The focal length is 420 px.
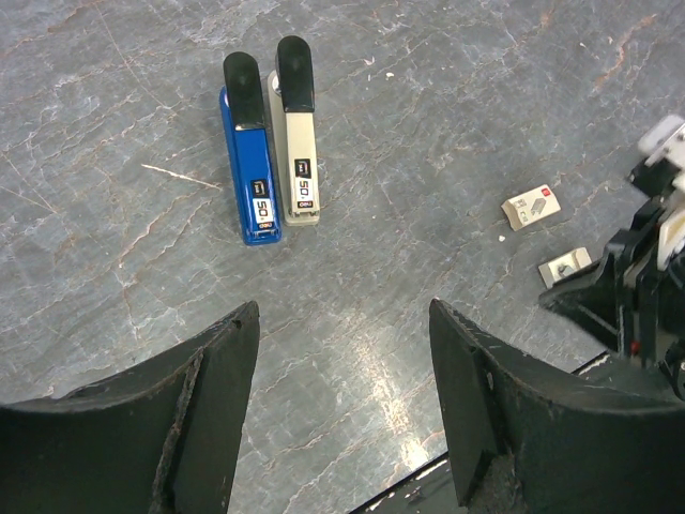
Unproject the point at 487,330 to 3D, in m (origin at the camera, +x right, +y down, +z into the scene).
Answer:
(0.133, 0.069, 0.402)

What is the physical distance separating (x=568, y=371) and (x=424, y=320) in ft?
0.533

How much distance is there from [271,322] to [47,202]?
20.1cm

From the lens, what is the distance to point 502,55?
0.476 meters

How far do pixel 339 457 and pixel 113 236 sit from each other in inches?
10.17

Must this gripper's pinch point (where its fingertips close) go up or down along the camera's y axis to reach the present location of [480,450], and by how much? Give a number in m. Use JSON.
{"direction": "down", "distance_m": 0.024}

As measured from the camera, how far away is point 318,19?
0.424m

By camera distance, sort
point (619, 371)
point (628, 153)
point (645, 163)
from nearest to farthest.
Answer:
point (645, 163), point (619, 371), point (628, 153)

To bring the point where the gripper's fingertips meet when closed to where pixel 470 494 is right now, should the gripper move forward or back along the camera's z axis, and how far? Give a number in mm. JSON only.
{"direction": "back", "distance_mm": 47}

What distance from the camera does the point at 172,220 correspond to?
1.148ft

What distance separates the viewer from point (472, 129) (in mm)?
445

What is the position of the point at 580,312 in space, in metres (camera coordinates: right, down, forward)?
(0.182, 0.042, 0.328)

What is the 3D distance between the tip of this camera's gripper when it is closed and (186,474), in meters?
0.076

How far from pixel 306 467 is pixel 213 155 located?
10.84 inches

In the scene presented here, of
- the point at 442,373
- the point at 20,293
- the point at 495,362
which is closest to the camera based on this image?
the point at 495,362

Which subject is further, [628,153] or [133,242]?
[628,153]

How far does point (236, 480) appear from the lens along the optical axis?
0.323 metres

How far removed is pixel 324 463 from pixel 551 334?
253mm

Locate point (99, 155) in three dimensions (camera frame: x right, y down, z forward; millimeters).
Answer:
(-208, -85, 345)

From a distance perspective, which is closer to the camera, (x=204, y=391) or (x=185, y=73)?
(x=204, y=391)

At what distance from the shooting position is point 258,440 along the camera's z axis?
1.092 ft

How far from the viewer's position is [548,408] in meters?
0.063

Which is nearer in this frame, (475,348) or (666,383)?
(475,348)

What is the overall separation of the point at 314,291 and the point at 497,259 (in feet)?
0.619

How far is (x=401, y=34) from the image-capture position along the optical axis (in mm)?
446

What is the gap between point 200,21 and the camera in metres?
0.391

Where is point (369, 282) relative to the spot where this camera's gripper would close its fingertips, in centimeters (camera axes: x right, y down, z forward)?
(2.1, 0.2, 23.3)
